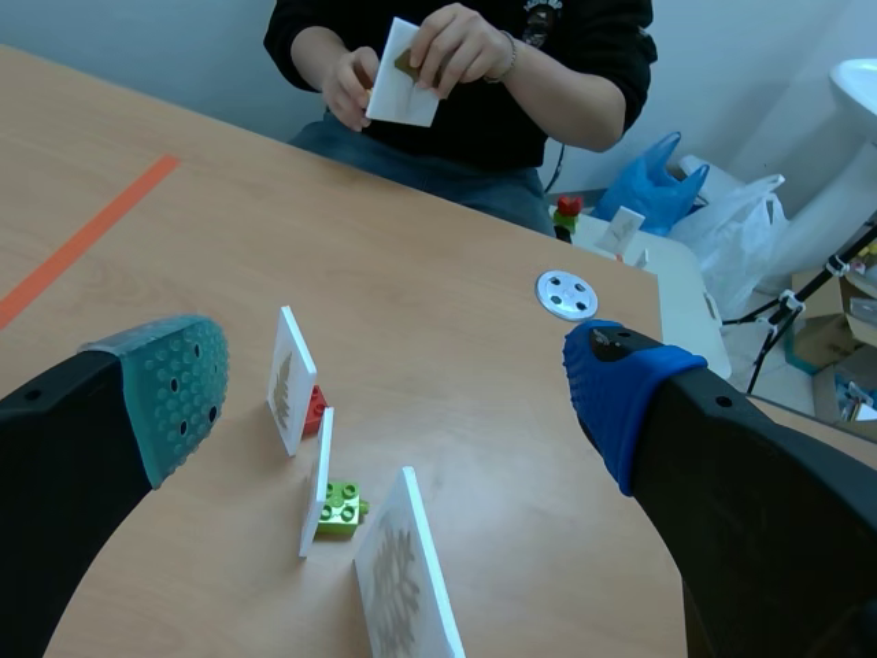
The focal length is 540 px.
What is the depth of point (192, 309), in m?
0.484
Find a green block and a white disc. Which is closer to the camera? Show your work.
Green block: pixel (343, 514), depth ≈ 38.2 cm
White disc: pixel (567, 298), depth ≈ 63.5 cm
Compare the depths: 38.2 < 63.5
Closer: green block
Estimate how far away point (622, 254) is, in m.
1.707
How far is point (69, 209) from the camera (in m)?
0.519
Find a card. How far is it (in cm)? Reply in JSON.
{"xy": [406, 603], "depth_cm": 27.6}
